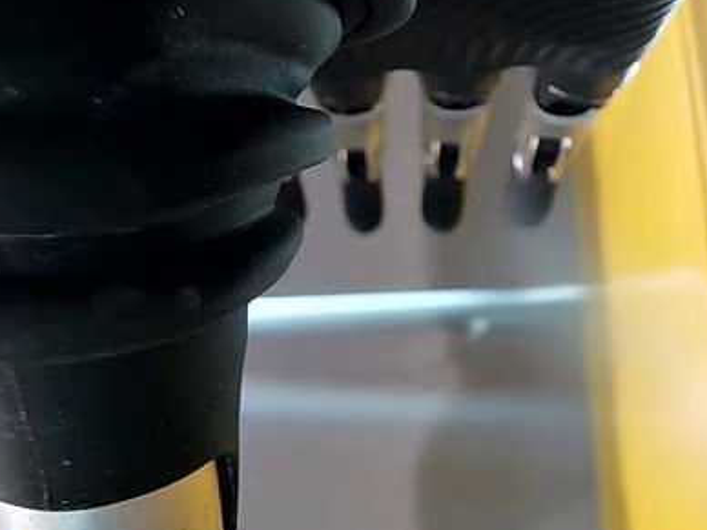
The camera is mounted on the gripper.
Figure out whether the spot at pixel [119, 334] or the spot at pixel [438, 0] is nearer the camera.
Answer:
The spot at pixel [119, 334]
Give me the range from the camera to the spot at pixel [410, 6]. (in cm) Roughly is fine.
Answer:
7 cm
Estimate the camera's range to the spot at pixel [272, 53]. (in cm) Roughly is fine.
Answer:
6 cm
Please report the distance between the lens and the spot at pixel [97, 452]. (in cm) Roughly is fine.
Answer:
8 cm
Along the optical axis, what's the offset from the spot at pixel [290, 99] to the spot at pixel [420, 42], in cm? Roughly is fine.
Answer:
3 cm
Please estimate how far the spot at pixel [438, 0] lies from the spot at pixel [410, 6]. (in cm) Roughly is fine.
Answer:
2 cm
